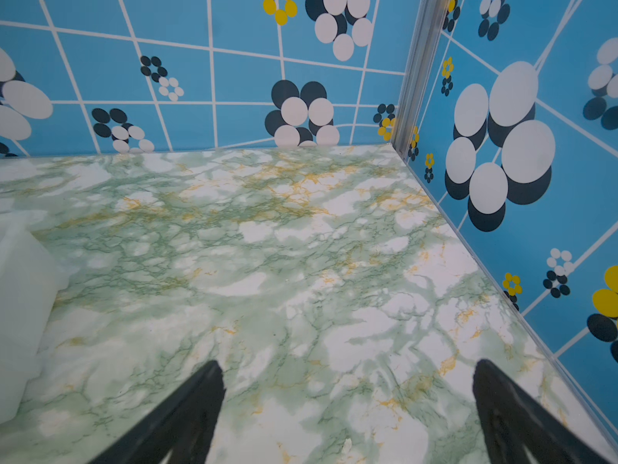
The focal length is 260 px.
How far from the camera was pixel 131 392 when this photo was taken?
0.835 feet

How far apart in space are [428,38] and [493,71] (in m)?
0.176

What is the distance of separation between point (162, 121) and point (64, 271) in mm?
313

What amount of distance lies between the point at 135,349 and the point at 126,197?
242mm

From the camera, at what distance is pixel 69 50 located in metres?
0.443

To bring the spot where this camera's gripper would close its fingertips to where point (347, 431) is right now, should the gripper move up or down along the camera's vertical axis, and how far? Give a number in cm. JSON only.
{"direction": "down", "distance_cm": 11.6}

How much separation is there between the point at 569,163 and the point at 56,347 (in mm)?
568

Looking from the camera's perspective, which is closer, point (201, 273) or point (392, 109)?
point (201, 273)

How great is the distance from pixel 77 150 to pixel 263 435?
575mm

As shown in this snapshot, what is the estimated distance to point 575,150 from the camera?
0.256 m

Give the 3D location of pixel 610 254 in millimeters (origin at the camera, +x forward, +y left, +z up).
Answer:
(235, -319, -23)

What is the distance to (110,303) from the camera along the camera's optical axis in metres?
0.312

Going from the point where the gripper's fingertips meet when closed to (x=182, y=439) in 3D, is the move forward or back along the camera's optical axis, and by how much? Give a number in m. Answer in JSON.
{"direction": "back", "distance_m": 0.023}

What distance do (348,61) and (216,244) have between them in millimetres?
408

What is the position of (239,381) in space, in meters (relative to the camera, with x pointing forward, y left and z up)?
(0.259, 0.063, -0.132)

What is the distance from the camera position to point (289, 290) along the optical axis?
323 millimetres

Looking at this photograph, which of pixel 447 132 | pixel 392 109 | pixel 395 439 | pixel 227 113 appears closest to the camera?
pixel 395 439

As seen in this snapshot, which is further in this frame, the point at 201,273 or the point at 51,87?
the point at 51,87

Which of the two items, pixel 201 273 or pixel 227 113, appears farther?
pixel 227 113

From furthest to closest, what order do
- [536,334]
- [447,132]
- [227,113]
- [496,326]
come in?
[227,113] → [447,132] → [536,334] → [496,326]

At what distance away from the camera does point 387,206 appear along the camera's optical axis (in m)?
0.435

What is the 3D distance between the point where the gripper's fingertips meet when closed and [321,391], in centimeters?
18.2

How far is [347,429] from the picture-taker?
0.231m

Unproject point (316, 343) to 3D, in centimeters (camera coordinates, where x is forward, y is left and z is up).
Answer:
(28.0, -1.1, -11.2)

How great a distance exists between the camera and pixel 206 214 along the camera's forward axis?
410mm

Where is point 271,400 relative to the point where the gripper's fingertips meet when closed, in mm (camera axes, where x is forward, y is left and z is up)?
(152, 44, -96)

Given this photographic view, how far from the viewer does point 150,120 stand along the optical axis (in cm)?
52.2
